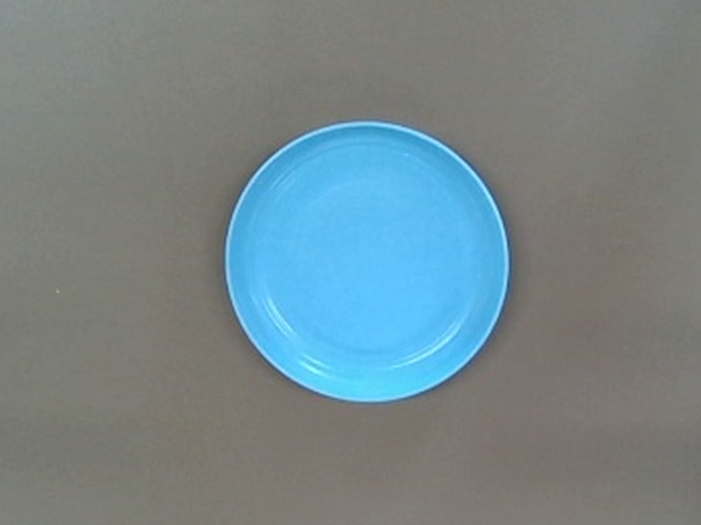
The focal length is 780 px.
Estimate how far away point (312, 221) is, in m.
0.559
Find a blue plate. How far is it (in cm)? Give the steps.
Position in the image: (368, 255)
Edge pixels: (227, 262), (508, 262)
Span in the image = 508 - 227 = 281 px
True span: about 20.0 cm
Distance = focal length * true span / span in the image = 780 * 20.0 / 281 = 55.5 cm
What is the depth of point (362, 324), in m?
0.579
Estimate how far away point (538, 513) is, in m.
0.626
